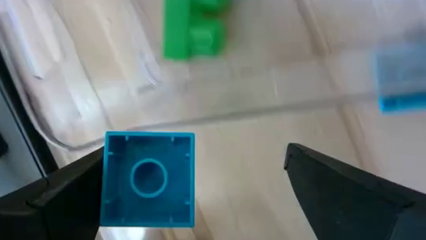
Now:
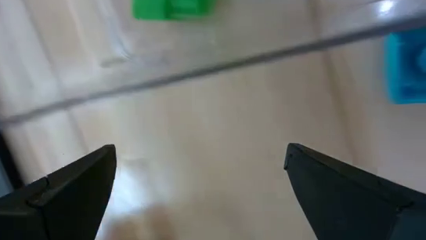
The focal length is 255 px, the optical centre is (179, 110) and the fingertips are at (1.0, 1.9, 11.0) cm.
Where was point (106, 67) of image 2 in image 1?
[140, 94]
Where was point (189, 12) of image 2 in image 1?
[206, 54]
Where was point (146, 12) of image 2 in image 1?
[173, 53]
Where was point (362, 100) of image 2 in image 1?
[358, 109]
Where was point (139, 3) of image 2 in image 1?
[168, 45]
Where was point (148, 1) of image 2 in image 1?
[175, 45]
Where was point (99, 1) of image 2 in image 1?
[132, 38]
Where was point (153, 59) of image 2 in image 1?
[179, 87]
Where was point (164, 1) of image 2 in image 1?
[187, 46]
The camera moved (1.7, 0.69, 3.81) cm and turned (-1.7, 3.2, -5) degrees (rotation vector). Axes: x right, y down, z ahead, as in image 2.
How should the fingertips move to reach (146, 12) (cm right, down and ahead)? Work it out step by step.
In image 1: (173, 53)
Lens distortion: small
Without the rotation = (173, 53) rotated by (1.7, -3.2, 5) degrees = (164, 44)
Parallax in y = 44 - 12 = 32 px
Pixels from centre = 44 - 110 = -66 px
Depth = (focal length × move down - pixels from centre × move ahead) / parallax = (255 × 0.69 - (-66) × 3.81) / 32 = (175.95 - (-251.46)) / 32 = 427.41 / 32 = 13.4 cm
Right of the camera = (x - centre x) × depth / focal length = (146 - 179) × 13.4 / 255 = -1.7 cm
Down from the camera = (y - centre y) × depth / focal length = (12 - 110) × 13.4 / 255 = -5.1 cm
Offset = (right, down, depth) - fingertips = (-1.7, -5.1, 13.4) - (1.0, 1.9, 11.0) = (-2.7, -7.0, 2.4) cm
If I closed now, would that point be between the fingertips? no
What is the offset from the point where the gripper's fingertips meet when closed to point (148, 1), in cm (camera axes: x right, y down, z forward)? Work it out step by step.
In image 1: (175, 45)
Lens distortion: small
Without the rotation = (175, 45) rotated by (1.7, -3.2, 5) degrees = (167, 36)
Parallax in y = 36 - 1 = 35 px
Pixels from centre = 36 - 110 = -74 px
Depth = (focal length × move down - pixels from centre × move ahead) / parallax = (255 × 0.69 - (-74) × 3.81) / 35 = (175.95 - (-281.94)) / 35 = 457.89 / 35 = 13.1 cm
Right of the camera = (x - centre x) × depth / focal length = (148 - 179) × 13.1 / 255 = -1.6 cm
Down from the camera = (y - centre y) × depth / focal length = (1 - 110) × 13.1 / 255 = -5.6 cm
Offset = (right, down, depth) - fingertips = (-1.6, -5.6, 13.1) - (1.0, 1.9, 11.0) = (-2.6, -7.5, 2.1) cm
If I closed now, would that point be between the fingertips? no
